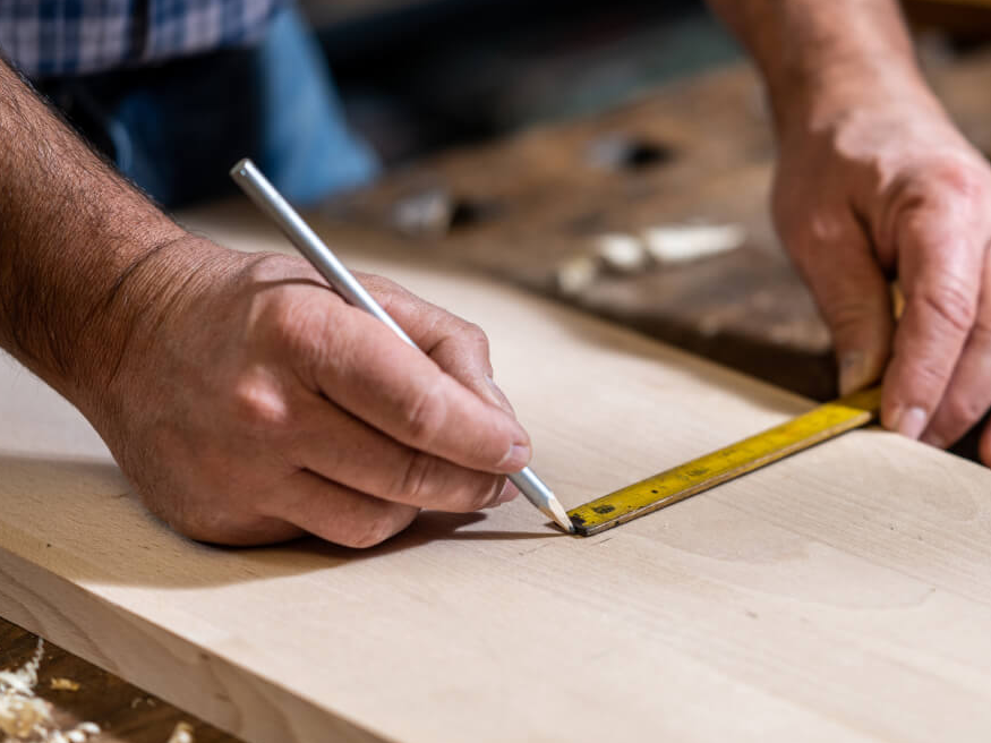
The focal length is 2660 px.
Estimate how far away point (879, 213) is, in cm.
110.0
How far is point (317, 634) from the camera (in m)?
0.920
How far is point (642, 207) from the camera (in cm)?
131.0
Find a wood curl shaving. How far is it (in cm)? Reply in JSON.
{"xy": [647, 250], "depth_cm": 125.7}
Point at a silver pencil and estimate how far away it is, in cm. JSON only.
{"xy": [361, 300], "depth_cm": 94.3}
